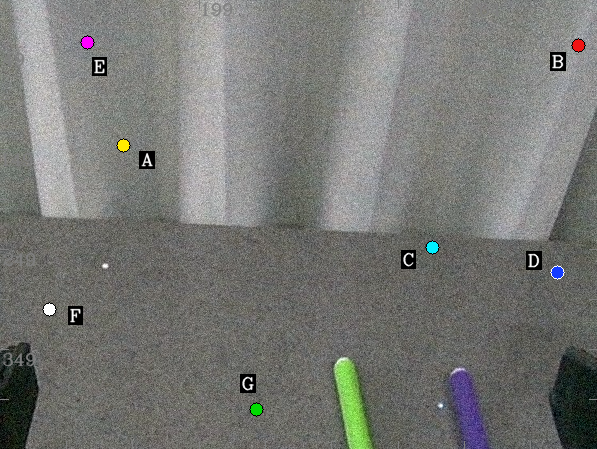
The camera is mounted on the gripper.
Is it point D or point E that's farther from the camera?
point D
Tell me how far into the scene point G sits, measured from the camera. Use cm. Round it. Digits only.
44
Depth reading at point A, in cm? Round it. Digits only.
63
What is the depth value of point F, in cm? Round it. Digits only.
51
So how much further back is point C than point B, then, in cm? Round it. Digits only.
9
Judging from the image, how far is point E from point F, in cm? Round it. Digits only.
24
